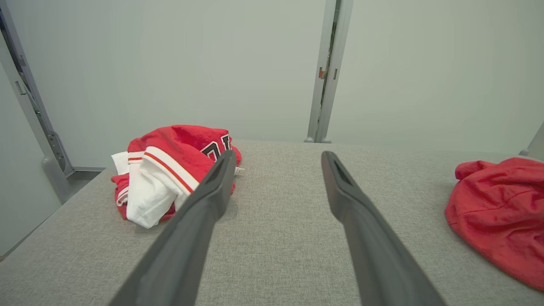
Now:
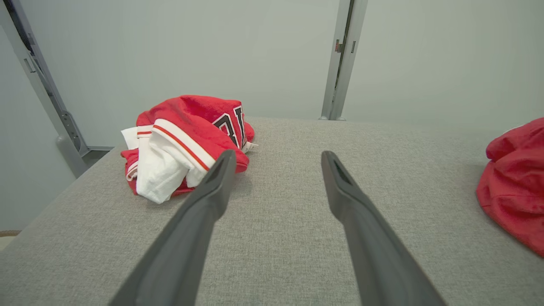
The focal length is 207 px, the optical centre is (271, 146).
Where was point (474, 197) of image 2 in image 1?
[443, 216]
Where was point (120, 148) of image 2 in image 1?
[110, 172]
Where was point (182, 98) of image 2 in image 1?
[172, 128]
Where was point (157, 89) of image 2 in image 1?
[147, 111]
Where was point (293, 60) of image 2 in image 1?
[279, 86]
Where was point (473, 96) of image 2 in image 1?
[447, 118]
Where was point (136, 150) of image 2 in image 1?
[126, 176]
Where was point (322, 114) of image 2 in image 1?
[308, 136]
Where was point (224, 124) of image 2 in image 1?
[212, 151]
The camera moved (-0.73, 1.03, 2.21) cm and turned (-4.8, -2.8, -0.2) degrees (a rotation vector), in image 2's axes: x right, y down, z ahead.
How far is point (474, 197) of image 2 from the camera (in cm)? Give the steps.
Match in image 1: (443, 216)
Lens distortion: too large to triangulate
Depth by eye ≈ 25.4 cm
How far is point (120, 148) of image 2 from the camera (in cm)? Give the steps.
Match in image 1: (110, 172)
Lens distortion: small
Without the rotation = (110, 172) rotated by (4.8, 2.8, 0.2) degrees = (127, 153)
Shift in x = 127 - 120 = 7 px, too small to triangulate
Depth by eye ≈ 36.1 cm
